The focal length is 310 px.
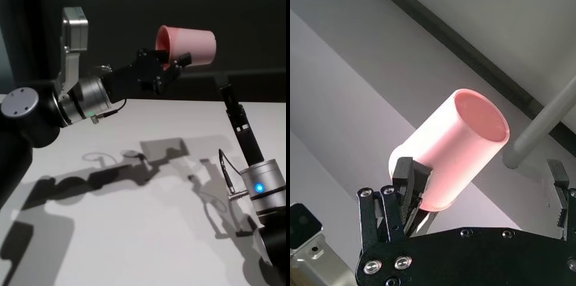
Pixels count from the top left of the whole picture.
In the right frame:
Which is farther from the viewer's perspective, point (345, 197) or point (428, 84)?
point (345, 197)

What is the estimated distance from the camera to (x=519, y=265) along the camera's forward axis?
10.8cm

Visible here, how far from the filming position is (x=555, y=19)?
0.773 m

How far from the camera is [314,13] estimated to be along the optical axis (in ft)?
3.061

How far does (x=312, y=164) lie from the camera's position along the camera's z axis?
1.219 meters

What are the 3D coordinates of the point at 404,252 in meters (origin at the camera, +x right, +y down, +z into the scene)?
(-0.010, 0.040, 0.116)

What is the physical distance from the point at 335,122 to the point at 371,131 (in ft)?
0.621

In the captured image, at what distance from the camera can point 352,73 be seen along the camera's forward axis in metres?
0.846

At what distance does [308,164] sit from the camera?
1.218 m

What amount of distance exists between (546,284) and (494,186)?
25.34 inches

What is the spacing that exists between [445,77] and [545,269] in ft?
2.904

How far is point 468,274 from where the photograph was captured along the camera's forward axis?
105 mm

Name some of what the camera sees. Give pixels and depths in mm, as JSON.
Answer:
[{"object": "cup", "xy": [454, 147], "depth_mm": 217}]

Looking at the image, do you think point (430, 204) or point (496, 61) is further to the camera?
point (496, 61)

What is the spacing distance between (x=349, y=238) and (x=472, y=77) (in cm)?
69.9

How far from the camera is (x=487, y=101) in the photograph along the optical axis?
242 mm

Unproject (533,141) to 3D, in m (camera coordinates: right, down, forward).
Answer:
(0.243, -0.004, 0.726)

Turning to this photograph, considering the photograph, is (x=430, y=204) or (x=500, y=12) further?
(x=500, y=12)
